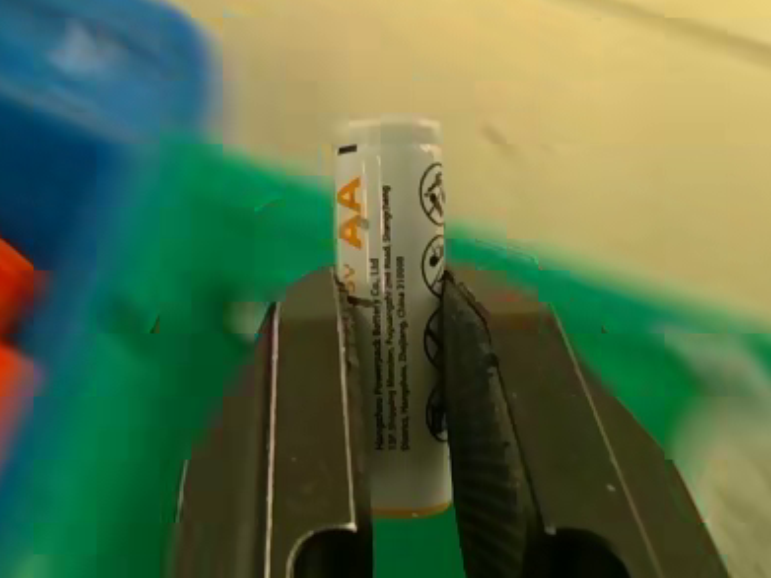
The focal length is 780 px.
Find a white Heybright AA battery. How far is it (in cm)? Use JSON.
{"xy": [389, 160], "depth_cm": 9.1}
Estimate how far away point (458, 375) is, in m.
0.08
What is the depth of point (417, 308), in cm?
8.9
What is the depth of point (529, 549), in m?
0.06
